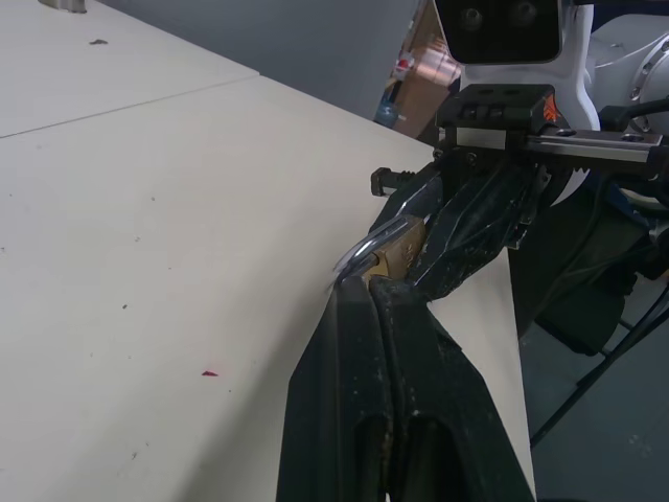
Relative to the camera, the spot at (218, 405) sits at a depth of 169 mm.
The estimated distance from the spot at (473, 253) to the spot at (218, 405) is 119 mm.
The z-distance from the camera to the spot at (183, 304) is 205 mm.
The photo places the spot at (261, 421) at a depth of 169 mm.
The range from the camera to the spot at (445, 358) is 68 mm.
From where the picture was taken, the spot at (579, 97) is about 149 mm away.
The spot at (473, 253) sits 121 mm from the camera.
In this image, the depth of the spot at (193, 267) is roughly 229 mm.
